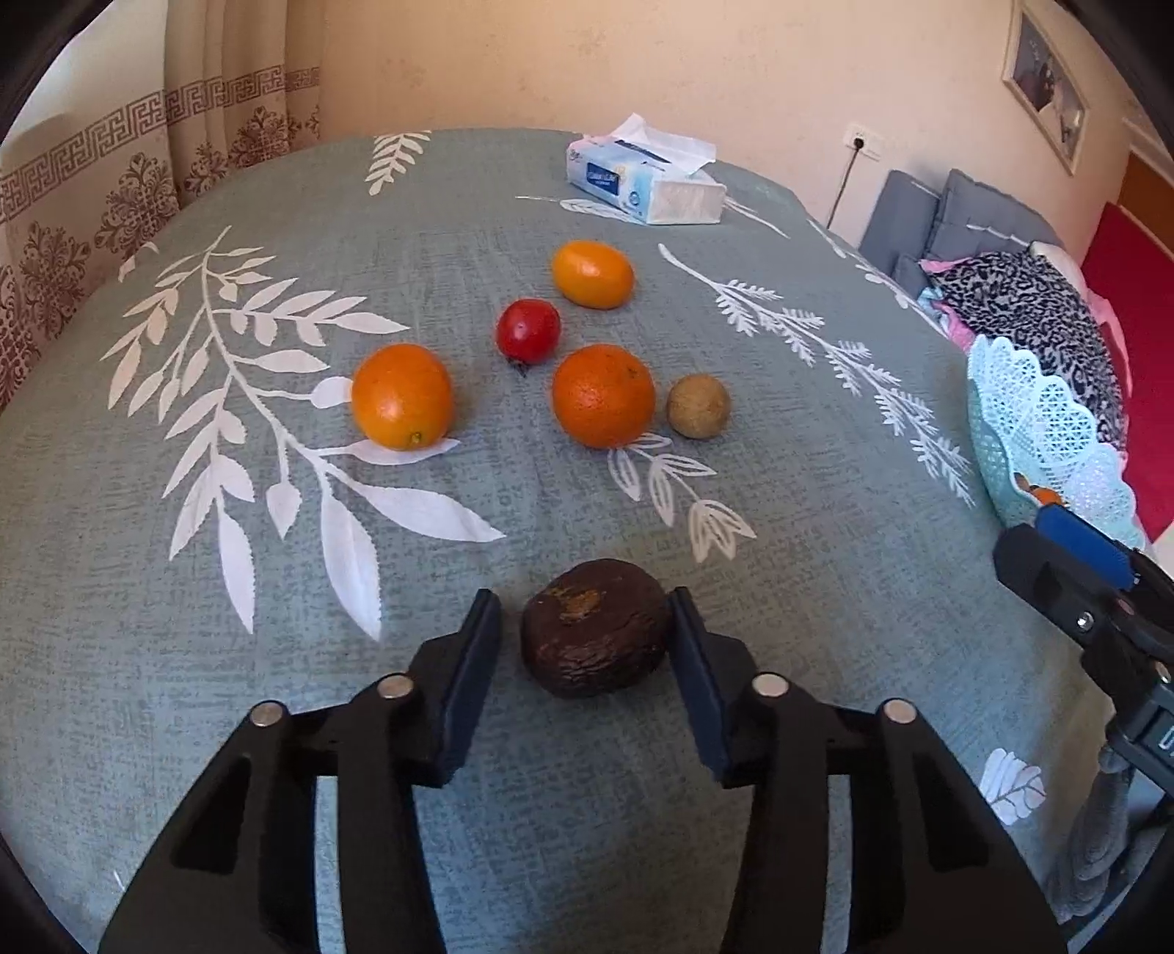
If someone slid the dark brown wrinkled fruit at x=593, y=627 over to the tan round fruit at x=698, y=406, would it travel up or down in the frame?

up

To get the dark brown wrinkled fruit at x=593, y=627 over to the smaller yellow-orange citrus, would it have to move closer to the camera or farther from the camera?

farther

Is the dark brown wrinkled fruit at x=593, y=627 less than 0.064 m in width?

yes

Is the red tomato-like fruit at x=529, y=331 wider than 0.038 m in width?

no

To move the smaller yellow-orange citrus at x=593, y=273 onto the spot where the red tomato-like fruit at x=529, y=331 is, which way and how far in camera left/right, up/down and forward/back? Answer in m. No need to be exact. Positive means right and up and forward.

-0.03, -0.04, -0.03

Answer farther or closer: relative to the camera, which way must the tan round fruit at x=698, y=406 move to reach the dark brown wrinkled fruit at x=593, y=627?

closer

